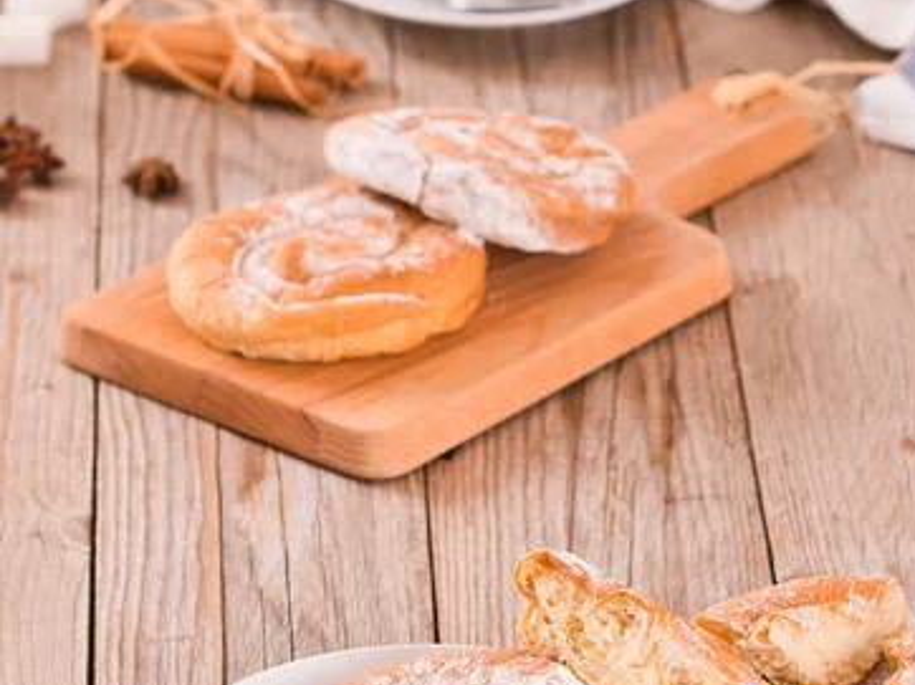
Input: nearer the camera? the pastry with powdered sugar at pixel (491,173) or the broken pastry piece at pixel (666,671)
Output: The broken pastry piece.
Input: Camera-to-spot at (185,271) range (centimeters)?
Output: Approx. 124.1 cm.
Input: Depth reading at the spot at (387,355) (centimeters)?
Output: Approx. 122.9 cm.
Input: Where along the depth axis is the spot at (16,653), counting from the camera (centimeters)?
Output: Approx. 110.2 cm.
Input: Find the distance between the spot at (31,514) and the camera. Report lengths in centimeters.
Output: Approx. 116.9 cm.
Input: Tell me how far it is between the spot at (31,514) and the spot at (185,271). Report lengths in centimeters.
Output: Approx. 11.6 cm.
